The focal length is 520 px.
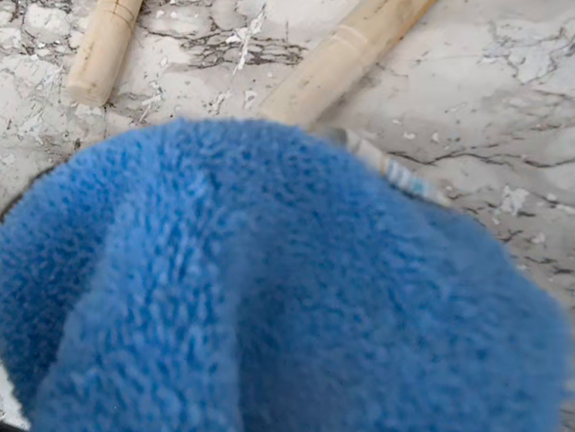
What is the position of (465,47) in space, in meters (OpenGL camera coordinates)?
(0.073, 0.070, -0.259)

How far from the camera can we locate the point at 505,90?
9.86 inches

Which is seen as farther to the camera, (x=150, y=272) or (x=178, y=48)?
(x=178, y=48)

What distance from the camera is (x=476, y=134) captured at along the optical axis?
24.6 centimetres

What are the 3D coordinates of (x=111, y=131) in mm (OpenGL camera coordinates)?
(-94, 42, -264)

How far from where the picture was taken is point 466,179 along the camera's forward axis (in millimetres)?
240

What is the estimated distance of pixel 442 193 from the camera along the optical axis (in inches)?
9.38

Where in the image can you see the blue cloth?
(268, 375)

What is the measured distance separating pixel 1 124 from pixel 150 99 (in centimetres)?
9.5

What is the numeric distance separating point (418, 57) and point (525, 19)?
43 millimetres

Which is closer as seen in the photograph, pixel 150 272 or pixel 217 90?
pixel 150 272

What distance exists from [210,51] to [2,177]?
0.436ft

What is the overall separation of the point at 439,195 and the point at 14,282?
0.190 metres

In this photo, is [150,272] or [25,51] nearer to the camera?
[150,272]

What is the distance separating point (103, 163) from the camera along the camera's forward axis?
0.249 ft

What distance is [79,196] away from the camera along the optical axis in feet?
0.249

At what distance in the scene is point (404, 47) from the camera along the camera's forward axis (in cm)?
26.2

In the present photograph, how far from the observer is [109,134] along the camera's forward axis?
26.3cm
